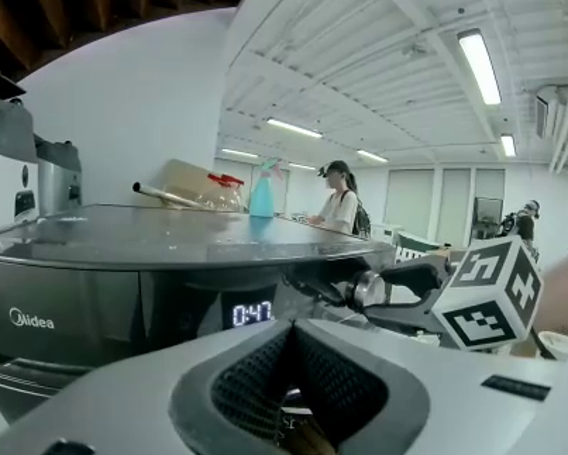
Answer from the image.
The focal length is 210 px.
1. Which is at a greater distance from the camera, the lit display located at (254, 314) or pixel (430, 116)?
pixel (430, 116)
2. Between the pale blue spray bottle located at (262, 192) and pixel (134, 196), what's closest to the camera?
the pale blue spray bottle located at (262, 192)
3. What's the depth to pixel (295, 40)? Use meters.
1.758 meters
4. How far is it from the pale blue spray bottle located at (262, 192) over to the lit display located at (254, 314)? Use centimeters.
50.6 centimeters
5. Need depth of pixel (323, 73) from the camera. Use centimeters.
236.4 centimeters
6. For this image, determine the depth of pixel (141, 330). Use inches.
6.0 inches
